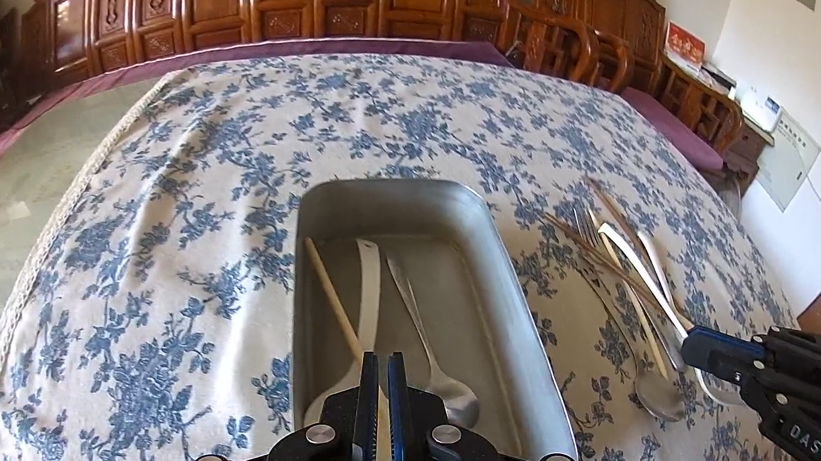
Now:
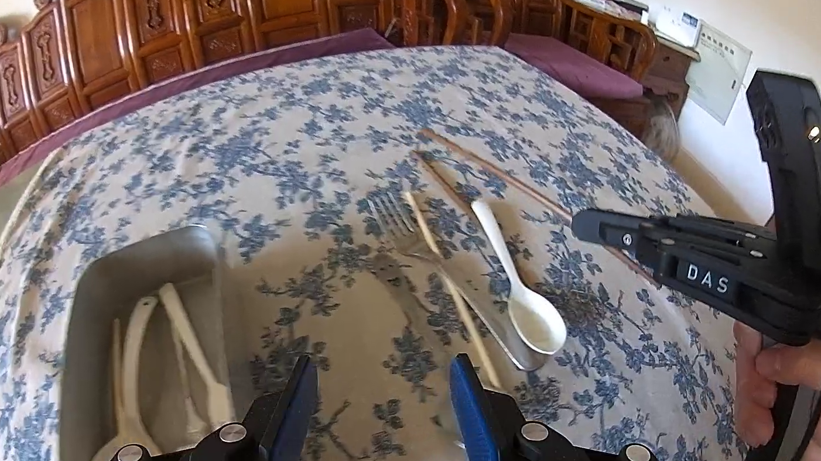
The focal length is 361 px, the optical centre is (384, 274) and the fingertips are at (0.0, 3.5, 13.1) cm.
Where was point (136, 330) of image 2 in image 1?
[366, 270]
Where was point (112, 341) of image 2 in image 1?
[317, 275]
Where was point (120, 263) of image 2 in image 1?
[346, 195]
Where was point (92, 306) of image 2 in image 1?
[305, 231]
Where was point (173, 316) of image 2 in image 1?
[390, 266]
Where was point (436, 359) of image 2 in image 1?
[628, 350]
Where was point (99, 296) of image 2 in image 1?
[310, 223]
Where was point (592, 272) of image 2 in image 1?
[710, 311]
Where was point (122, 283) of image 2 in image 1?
[331, 217]
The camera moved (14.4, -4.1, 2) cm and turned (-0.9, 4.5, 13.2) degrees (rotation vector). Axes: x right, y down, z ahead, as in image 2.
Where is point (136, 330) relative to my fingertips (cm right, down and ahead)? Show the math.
In image 1: (366, 270)
Lens distortion: too large to triangulate
Depth ≈ 20.5 cm
Right of the camera ≈ -17.3 cm
Down from the camera ≈ 3.9 cm
Offset = (right, down, depth) - fingertips = (-17.3, 3.9, 20.5) - (0.0, 3.5, 13.1) = (-17.3, 0.4, 7.4) cm
Between the fingers? no
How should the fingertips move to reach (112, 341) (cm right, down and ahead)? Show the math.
In image 1: (317, 275)
Lens distortion: too large to triangulate
Depth ≈ 21.5 cm
Right of the camera ≈ -20.8 cm
Down from the camera ≈ 5.2 cm
Offset = (right, down, depth) - fingertips = (-20.8, 5.2, 21.5) - (0.0, 3.5, 13.1) = (-20.8, 1.7, 8.4) cm
Between the fingers? no
